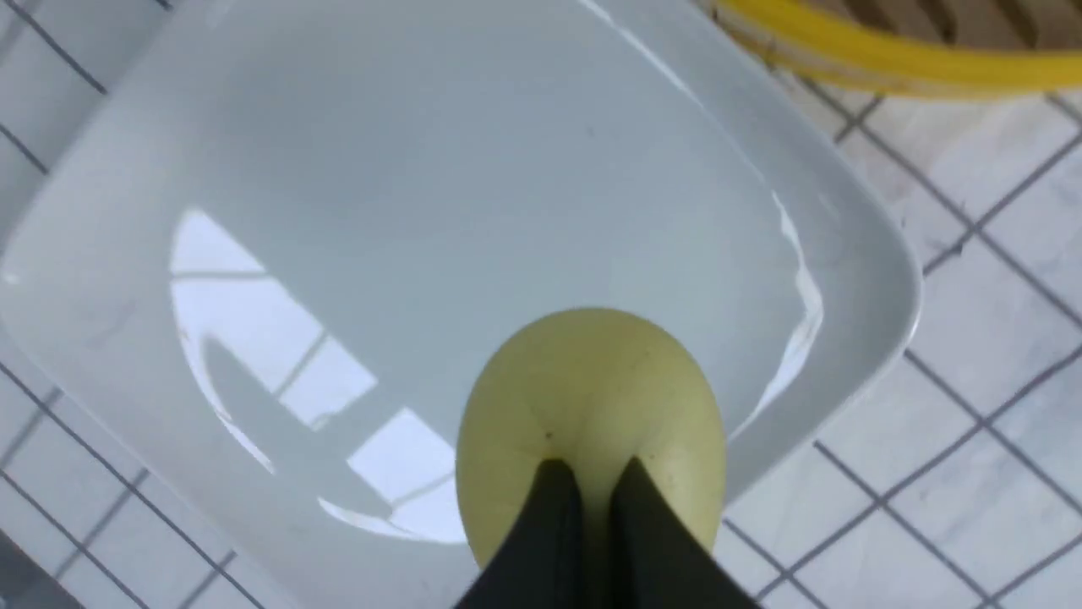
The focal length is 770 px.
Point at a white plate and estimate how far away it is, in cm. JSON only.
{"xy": [369, 178], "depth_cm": 27.4}
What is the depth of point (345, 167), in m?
0.276
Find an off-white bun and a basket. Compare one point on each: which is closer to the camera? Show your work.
Off-white bun: pixel (592, 396), depth ≈ 11.6 cm
Basket: pixel (907, 47), depth ≈ 18.7 cm
Comparison: 11.6 < 18.7
Closer: off-white bun
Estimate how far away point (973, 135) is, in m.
0.236
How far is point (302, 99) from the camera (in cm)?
27.6
